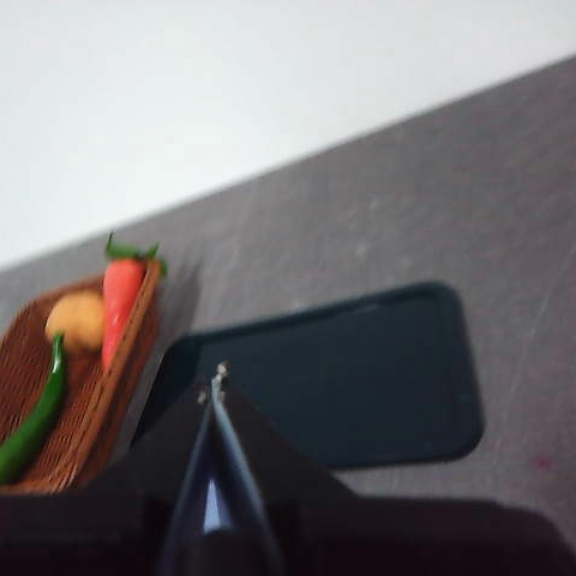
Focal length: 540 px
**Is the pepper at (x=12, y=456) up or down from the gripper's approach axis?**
down

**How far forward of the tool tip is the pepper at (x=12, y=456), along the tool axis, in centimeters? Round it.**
28 cm

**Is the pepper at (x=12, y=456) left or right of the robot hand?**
left

